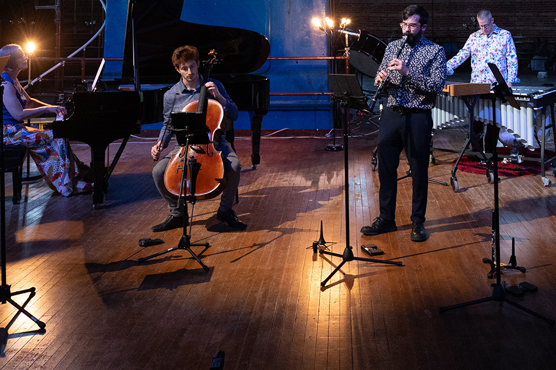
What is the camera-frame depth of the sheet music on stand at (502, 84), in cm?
334.6
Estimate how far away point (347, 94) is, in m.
4.73
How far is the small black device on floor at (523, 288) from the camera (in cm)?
353.5
